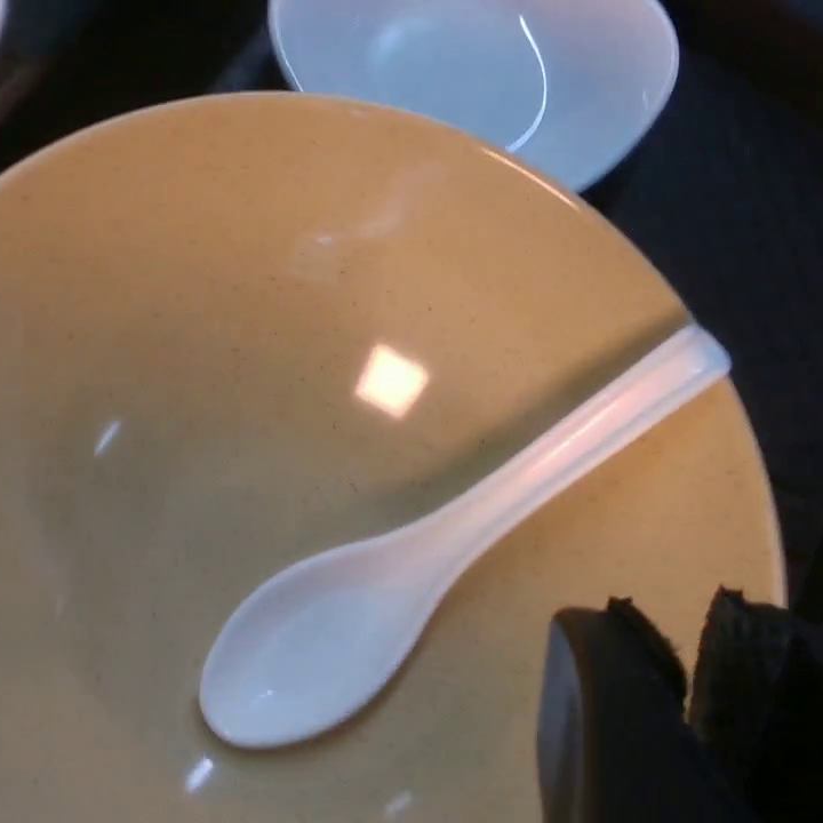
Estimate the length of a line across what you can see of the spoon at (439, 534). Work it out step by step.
Actual size ≈ 15.4 cm
Opposite edges: (213, 731), (652, 350)
Size in pixels = √((652 - 213)² + (731 - 350)²) = 581 px
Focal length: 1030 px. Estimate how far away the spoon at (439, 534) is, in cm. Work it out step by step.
Distance from the camera = focal length × actual size / size in pixels = 1030 × 15.4 / 581 = 27.3 cm
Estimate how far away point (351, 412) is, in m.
0.307
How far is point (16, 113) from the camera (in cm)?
34.8
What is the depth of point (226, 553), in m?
0.298
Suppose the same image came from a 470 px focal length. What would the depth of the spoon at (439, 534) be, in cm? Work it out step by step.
Distance from the camera = focal length × actual size / size in pixels = 470 × 15.4 / 581 = 12.5 cm
